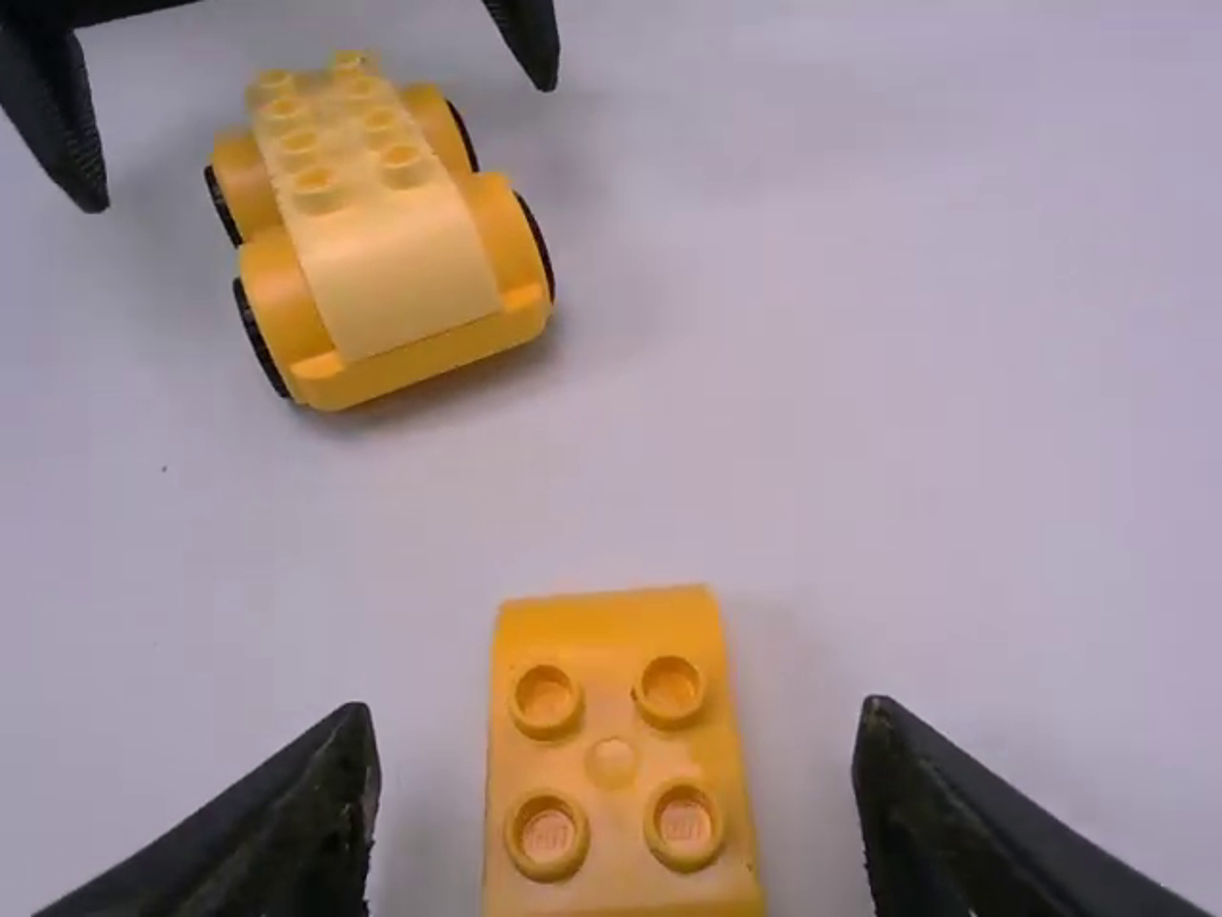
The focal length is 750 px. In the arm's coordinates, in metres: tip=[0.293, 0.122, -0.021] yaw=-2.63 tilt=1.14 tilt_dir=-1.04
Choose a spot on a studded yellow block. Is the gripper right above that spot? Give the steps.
Studded yellow block: pixel (617, 816)
Spot straight below the gripper: (619, 745)
Offset right in the picture ≈ 0.000 m
Offset up in the picture ≈ -0.008 m
Picture right, in the arm's axes = (cos(yaw), sin(yaw)) = (cos(-2.63), sin(-2.63)) = (-0.872, -0.490)
Picture up, in the arm's axes = (-sin(yaw), cos(yaw)) = (0.490, -0.872)
Move = offset right · picture right + offset up · picture up = 0.000 · (-0.872, -0.490) + (-0.008) · (0.490, -0.872) = (-0.004, 0.007) m
Target = tip + move = (0.293, 0.122) + (-0.004, 0.007) = (0.289, 0.129) m
Length of the move = √((-0.004)² + 0.007²) = 0.008 m
Lined up (within 0.02 m)? 0.008 < 0.02, so yes
